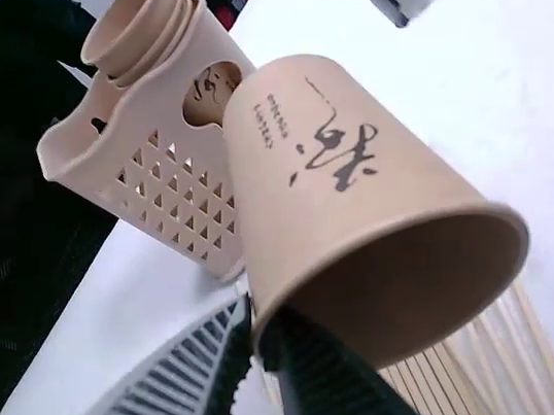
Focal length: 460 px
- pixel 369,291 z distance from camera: 170 mm
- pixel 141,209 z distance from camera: 319 mm
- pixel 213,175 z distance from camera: 344 mm
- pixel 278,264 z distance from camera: 116 mm
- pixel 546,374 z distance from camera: 236 mm
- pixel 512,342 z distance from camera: 253 mm
